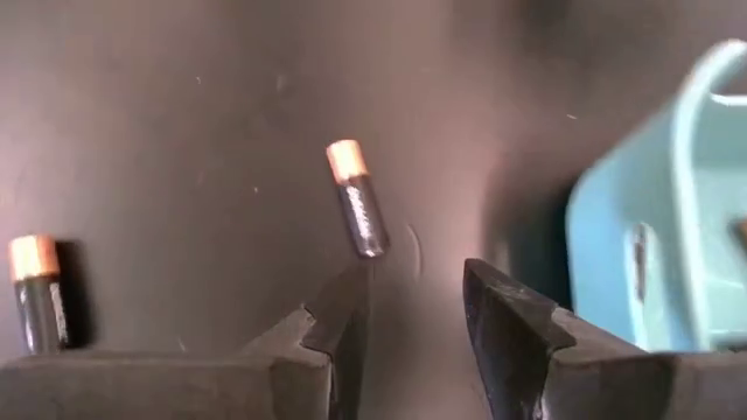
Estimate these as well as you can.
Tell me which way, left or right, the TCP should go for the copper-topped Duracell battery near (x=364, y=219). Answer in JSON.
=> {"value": "left"}
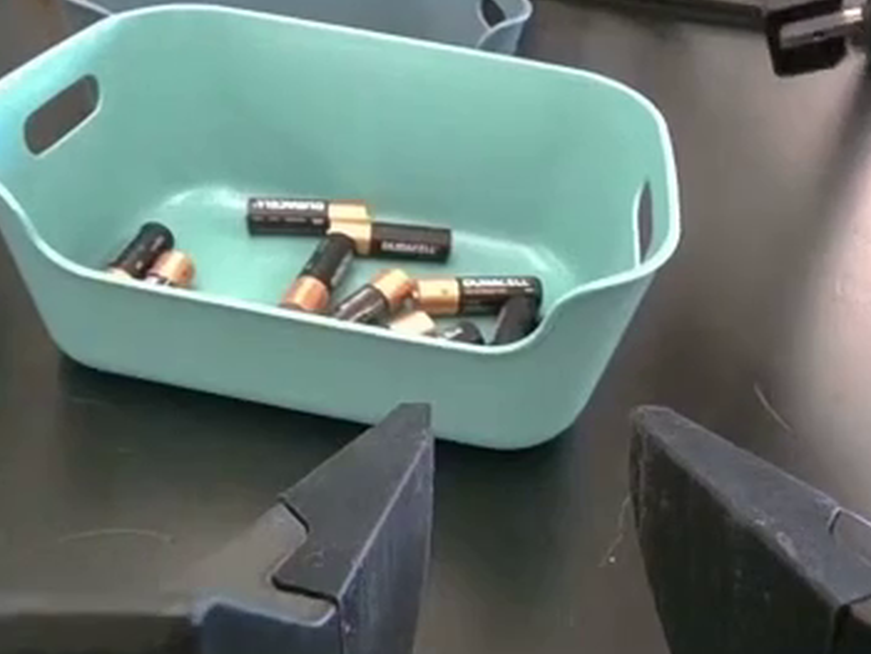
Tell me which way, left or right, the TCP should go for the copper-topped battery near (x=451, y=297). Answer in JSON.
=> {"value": "left"}
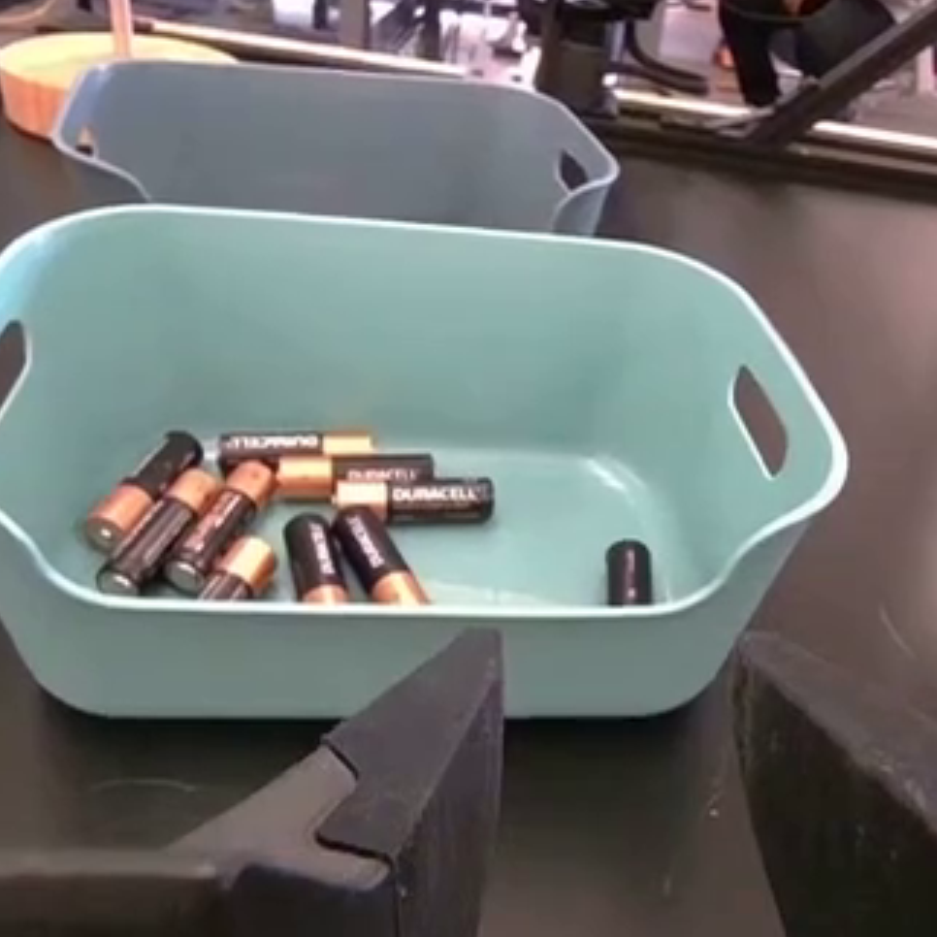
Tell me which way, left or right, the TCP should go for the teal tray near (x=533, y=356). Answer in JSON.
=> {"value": "left"}
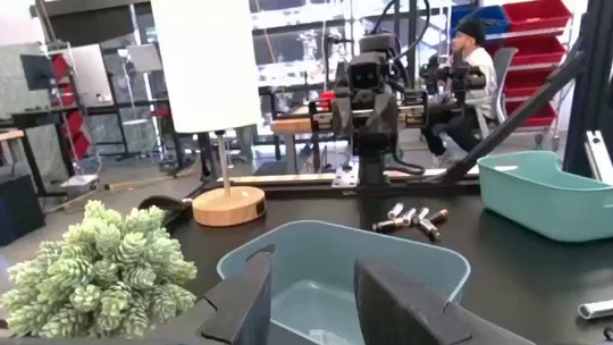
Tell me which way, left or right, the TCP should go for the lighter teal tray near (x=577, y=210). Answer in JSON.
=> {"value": "right"}
